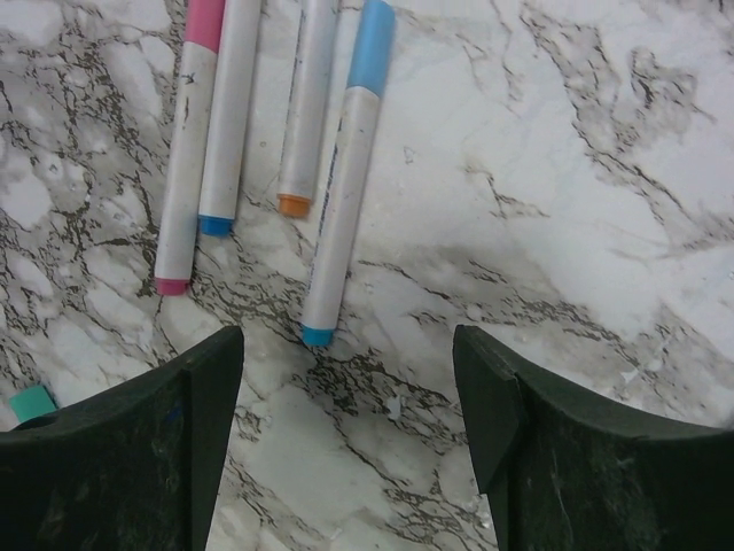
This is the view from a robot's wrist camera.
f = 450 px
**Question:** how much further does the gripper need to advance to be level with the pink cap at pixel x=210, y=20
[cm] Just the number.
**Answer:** 9.6

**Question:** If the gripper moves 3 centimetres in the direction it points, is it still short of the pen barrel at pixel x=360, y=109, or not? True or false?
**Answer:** True.

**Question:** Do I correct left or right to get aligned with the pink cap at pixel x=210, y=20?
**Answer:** left

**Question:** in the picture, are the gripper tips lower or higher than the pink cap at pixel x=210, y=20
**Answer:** Lower.

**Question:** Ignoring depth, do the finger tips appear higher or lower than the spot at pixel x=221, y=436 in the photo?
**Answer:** Higher.

